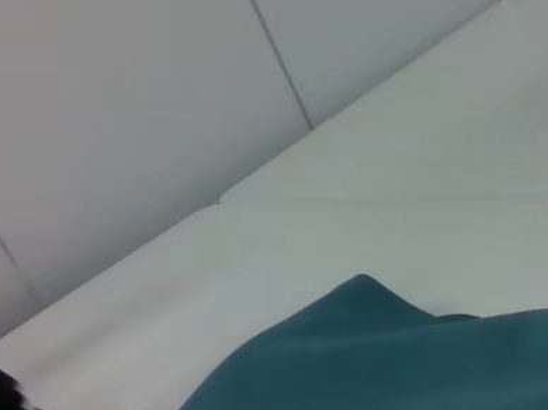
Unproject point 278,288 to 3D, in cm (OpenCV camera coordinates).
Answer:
(0.4, 6.4, 65.2)

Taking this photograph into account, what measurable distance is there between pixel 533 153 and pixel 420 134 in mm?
194

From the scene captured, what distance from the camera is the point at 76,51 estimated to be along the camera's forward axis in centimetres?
94.3

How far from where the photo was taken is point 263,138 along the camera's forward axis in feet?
3.474

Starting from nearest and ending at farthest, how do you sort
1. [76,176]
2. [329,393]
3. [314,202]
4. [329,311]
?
[329,393] < [329,311] < [314,202] < [76,176]

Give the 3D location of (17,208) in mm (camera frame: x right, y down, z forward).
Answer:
(-269, 4, 923)

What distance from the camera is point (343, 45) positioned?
1.113 m

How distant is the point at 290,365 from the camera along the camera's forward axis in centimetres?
50.0

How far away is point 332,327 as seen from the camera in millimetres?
517

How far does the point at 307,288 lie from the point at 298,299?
1.3 centimetres

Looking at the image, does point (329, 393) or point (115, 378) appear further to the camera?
point (115, 378)

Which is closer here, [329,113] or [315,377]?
[315,377]

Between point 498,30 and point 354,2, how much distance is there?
0.194 metres

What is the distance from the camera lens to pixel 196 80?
3.320 ft

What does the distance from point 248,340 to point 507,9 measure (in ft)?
2.702

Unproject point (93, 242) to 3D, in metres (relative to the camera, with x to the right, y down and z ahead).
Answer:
(-0.199, 0.041, 0.963)

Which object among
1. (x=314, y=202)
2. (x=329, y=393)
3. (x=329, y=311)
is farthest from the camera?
(x=314, y=202)

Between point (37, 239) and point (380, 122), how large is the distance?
39.6cm

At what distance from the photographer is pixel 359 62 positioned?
44.32 inches

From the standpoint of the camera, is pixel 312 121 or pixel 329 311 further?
pixel 312 121

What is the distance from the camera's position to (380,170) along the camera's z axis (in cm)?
80.8

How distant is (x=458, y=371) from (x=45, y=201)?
626 millimetres

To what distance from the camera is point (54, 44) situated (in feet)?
3.056
